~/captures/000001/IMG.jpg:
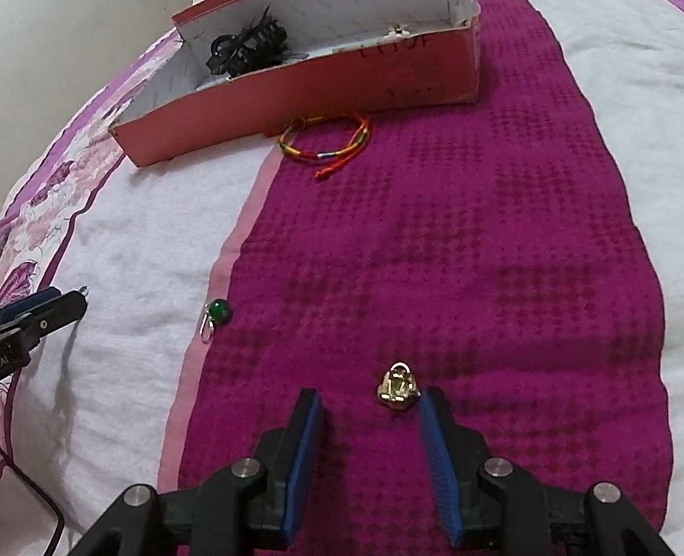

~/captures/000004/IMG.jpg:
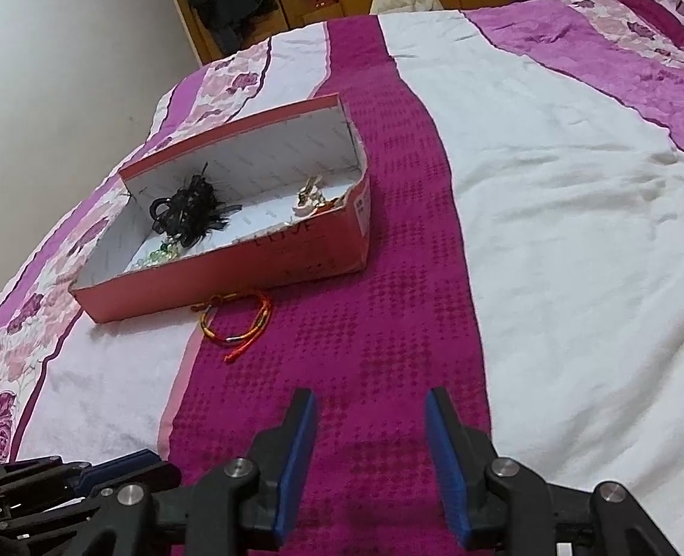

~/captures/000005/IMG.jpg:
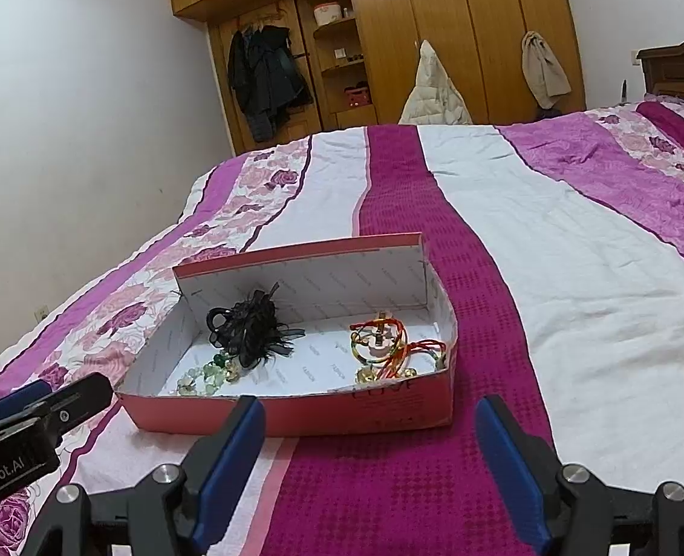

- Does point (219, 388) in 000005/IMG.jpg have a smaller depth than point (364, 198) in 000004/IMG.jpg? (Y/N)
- N
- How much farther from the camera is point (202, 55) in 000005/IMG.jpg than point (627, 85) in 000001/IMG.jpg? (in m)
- 2.555 m
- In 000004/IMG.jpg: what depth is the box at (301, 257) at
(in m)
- 0.242 m
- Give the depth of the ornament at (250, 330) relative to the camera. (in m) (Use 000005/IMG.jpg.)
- 0.342 m
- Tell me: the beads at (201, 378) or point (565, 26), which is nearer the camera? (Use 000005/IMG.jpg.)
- The beads at (201, 378)
